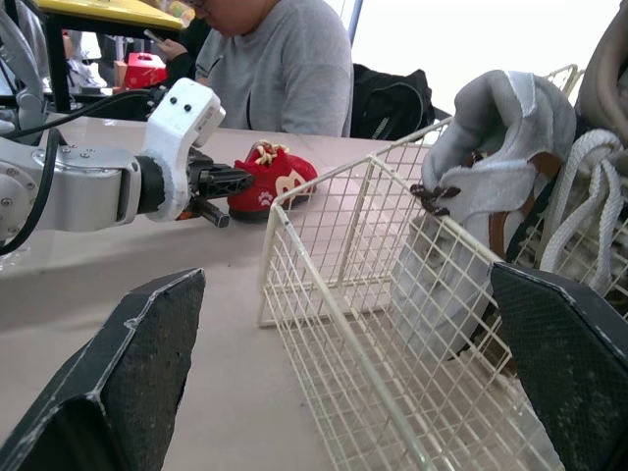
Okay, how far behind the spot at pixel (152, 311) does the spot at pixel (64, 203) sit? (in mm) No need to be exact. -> 190 millimetres
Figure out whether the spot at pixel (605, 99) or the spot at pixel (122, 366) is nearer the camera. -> the spot at pixel (122, 366)
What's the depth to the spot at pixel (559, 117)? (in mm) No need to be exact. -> 169 millimetres
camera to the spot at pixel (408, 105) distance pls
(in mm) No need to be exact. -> 929 millimetres
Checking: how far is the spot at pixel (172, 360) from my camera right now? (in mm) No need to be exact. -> 79 millimetres
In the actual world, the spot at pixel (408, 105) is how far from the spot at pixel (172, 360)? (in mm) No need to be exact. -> 956 millimetres
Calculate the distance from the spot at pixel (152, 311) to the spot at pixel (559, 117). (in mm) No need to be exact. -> 184 millimetres
